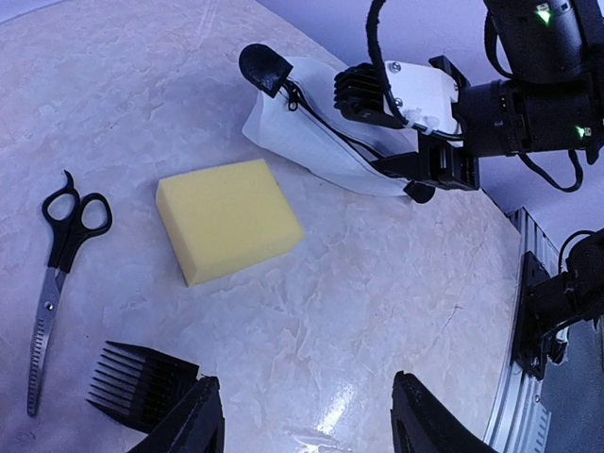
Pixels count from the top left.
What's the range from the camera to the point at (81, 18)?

Roughly 28.8 cm.

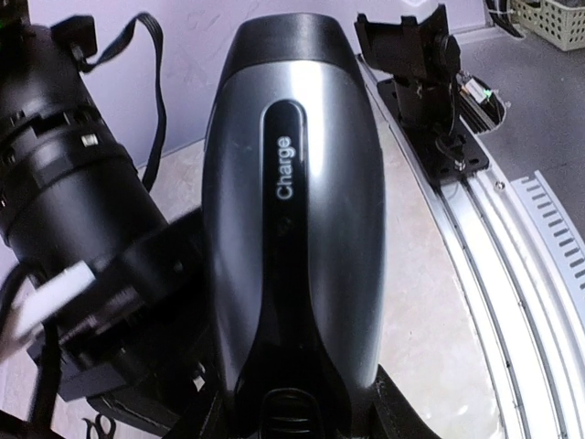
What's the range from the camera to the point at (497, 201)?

Roughly 26.2 cm.

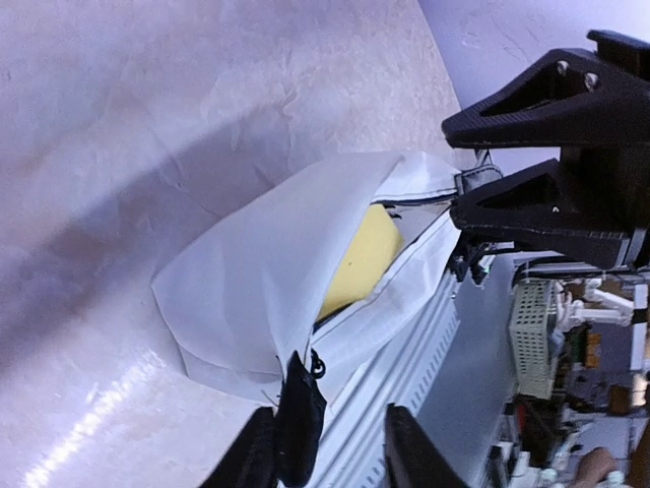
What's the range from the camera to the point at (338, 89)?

Roughly 29.5 cm.

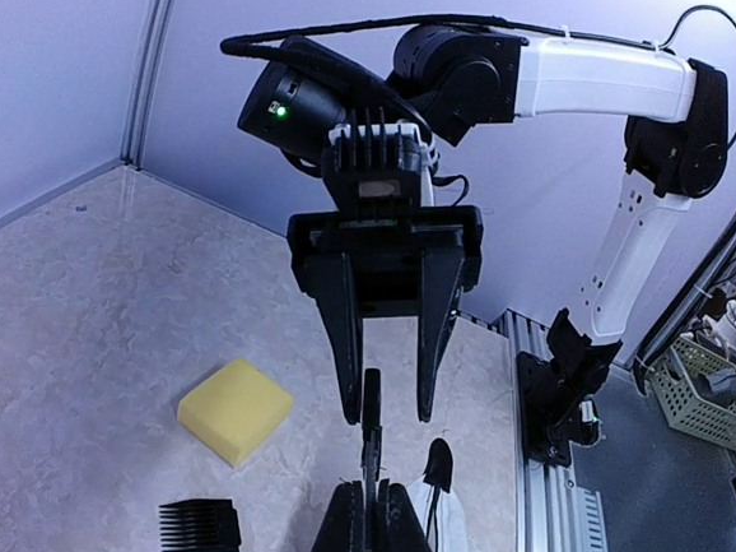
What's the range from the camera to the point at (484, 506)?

Roughly 40.6 cm.

